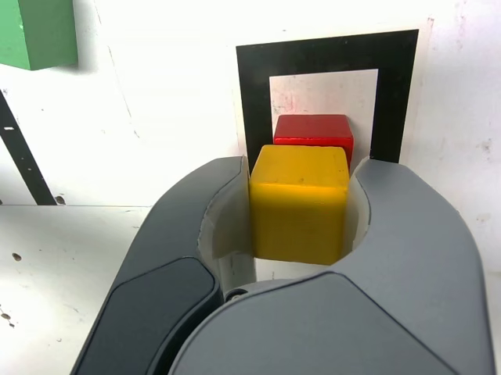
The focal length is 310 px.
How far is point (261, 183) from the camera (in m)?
0.118
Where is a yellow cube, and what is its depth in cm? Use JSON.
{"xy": [298, 200], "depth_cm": 11.5}
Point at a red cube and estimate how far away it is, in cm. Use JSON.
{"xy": [313, 128], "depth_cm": 16.6}
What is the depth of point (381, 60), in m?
0.167
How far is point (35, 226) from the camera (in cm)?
27.5
